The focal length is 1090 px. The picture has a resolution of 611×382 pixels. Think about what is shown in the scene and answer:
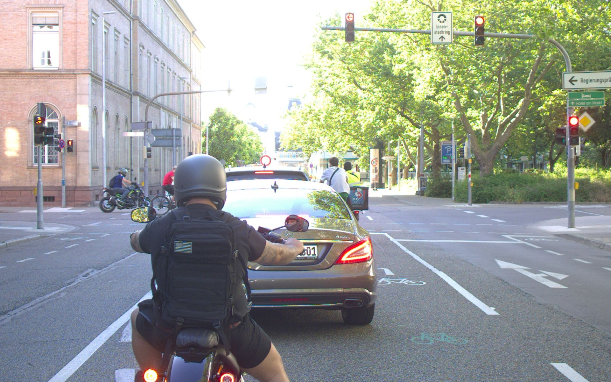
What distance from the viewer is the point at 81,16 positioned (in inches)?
1901

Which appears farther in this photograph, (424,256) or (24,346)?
(424,256)

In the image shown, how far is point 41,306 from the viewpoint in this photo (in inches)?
509

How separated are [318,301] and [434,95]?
165 feet

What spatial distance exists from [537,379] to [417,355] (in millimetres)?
1313

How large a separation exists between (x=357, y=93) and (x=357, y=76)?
4.34 ft

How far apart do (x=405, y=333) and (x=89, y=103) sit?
39.7 metres

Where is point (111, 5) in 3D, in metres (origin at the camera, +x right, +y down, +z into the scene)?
(-9.10, -8.56, 51.66)

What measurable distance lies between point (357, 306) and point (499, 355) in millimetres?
1361

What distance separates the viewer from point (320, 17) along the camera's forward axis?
2958 inches

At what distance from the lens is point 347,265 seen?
9466 millimetres

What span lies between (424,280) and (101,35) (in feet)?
124

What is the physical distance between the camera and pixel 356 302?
9731mm

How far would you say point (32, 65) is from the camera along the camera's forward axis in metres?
48.3

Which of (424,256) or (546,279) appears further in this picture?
(424,256)

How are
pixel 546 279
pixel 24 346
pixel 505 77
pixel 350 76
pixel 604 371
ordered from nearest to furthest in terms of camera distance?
pixel 604 371
pixel 24 346
pixel 546 279
pixel 505 77
pixel 350 76

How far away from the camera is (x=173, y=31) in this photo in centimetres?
7307

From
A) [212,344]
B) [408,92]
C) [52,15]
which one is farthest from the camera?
[408,92]

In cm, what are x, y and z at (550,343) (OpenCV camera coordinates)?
(224, 141, 990)

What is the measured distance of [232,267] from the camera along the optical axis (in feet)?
15.9

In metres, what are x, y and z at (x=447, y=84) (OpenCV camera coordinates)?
(7.47, -5.28, 56.55)

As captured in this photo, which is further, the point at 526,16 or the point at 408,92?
the point at 408,92

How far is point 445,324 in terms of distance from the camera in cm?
1112
